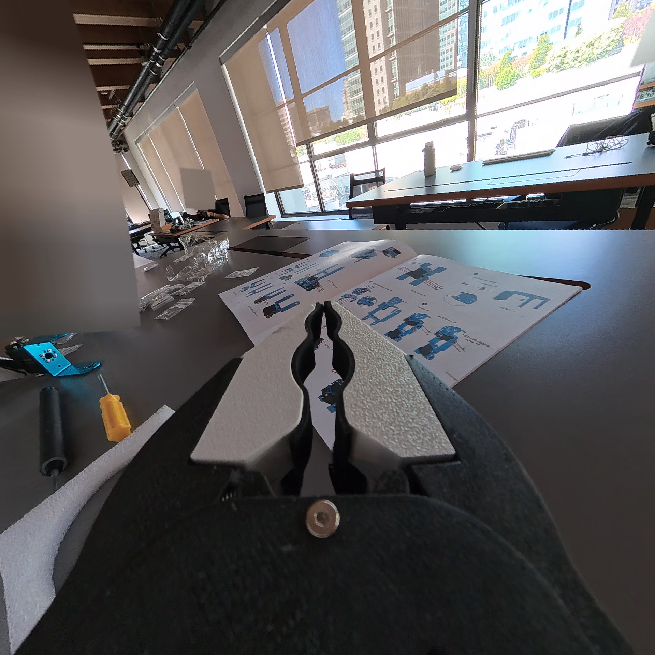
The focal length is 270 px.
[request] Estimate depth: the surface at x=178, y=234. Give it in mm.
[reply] 3931 millimetres
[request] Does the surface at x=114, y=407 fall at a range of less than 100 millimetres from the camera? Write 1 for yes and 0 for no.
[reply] 0
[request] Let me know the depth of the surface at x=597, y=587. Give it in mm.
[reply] 108 millimetres
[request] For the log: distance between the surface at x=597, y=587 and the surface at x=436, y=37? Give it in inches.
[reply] 155.2 inches
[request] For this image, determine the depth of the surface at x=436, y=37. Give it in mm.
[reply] 2631 millimetres
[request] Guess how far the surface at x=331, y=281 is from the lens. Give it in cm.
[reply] 39.7 centimetres
